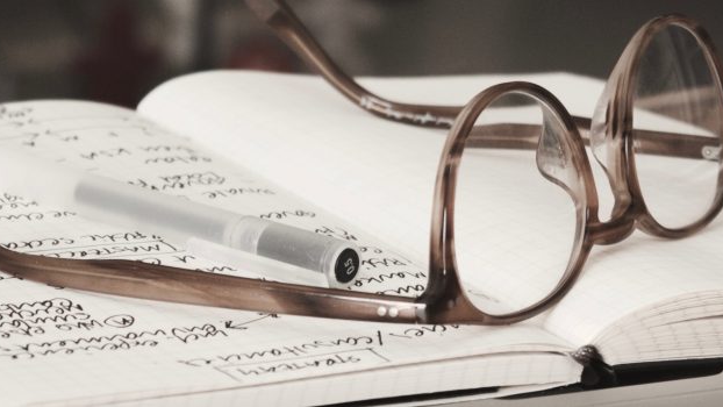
the round eyeglass lens at 516,207 ↔ the eyeglass temple arm at 121,270 distance:
10.6 cm
the round eyeglass lens at 516,207 z-depth:
53.5 cm
the ballpoint pen distance from viewpoint:
52.4 cm
spatial distance the ballpoint pen at 155,212 to the spot at pixel 699,155:
14.7 cm
the spot at pixel 560,228 distance from the spot at pixel 515,288:
2.1 cm
the eyeglass temple arm at 121,270 observed depth:
47.1 cm
